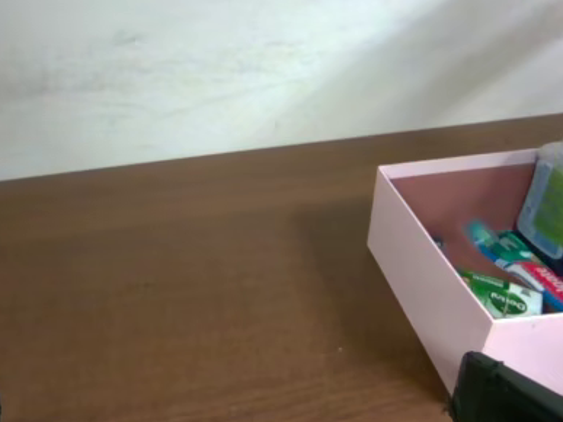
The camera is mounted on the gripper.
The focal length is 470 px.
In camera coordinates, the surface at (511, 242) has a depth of 48cm.
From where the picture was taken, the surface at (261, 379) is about 37cm away.
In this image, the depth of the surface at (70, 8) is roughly 53cm.
